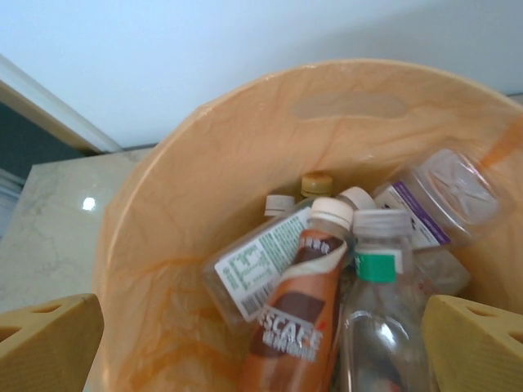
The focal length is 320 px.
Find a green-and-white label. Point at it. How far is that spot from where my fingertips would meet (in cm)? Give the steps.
Where the fingertips would meet: at (261, 310), depth ≈ 9.4 cm
Green-and-white label: at (378, 265), depth ≈ 21.8 cm
Ahead = object depth - fingertip depth = 21.8 - 9.4 = 12.4 cm
Right of the fingertips ≈ 8.0 cm
Down from the fingertips ≈ 1.5 cm
Total distance = sqrt(ahead^2 + right^2 + down^2) = sqrt(12.4^2 + 8.0^2 + 1.5^2) = 14.8 cm
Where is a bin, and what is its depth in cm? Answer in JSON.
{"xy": [347, 118], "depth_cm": 25.6}
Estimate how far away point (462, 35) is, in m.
0.399
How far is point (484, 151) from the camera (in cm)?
19.4
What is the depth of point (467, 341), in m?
0.075
